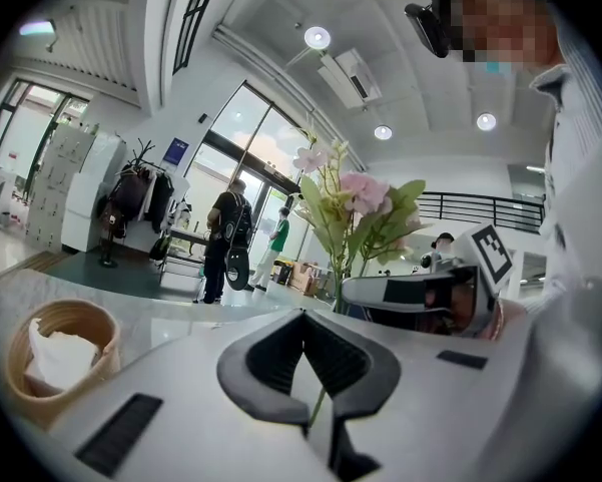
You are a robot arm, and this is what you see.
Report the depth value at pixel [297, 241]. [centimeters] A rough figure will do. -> Pixel [297, 241] sits about 465 cm away.
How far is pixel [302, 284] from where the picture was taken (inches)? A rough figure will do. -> Around 157 in.
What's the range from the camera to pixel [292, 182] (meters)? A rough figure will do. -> Looks like 4.11 m.
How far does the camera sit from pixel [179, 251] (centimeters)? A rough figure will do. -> It's about 205 cm away.
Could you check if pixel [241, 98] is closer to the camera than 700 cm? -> Yes.
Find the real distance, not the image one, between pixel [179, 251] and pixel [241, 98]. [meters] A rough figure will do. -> 3.77 m or so.
